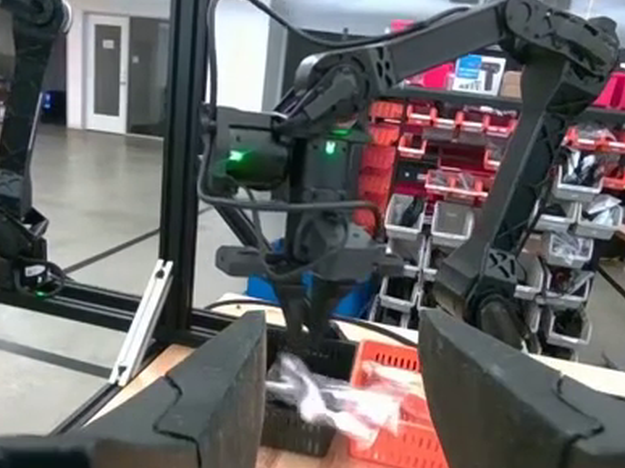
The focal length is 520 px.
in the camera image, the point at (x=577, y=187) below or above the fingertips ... above
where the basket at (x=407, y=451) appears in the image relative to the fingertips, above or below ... below
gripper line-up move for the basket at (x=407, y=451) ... right: 9.3 centimetres, down: 28.1 centimetres
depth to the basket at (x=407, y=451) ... 46.0 centimetres
